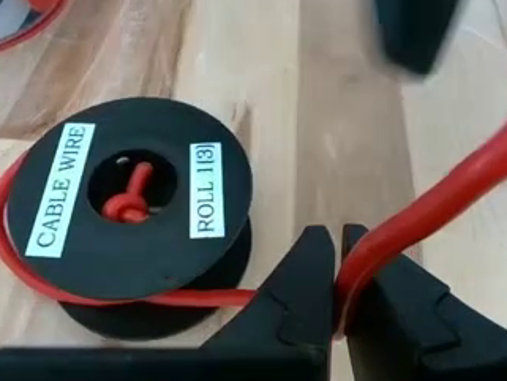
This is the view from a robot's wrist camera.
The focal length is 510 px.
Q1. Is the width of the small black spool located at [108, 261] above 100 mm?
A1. no

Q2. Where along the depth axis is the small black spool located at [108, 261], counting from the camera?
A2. 13.1 cm

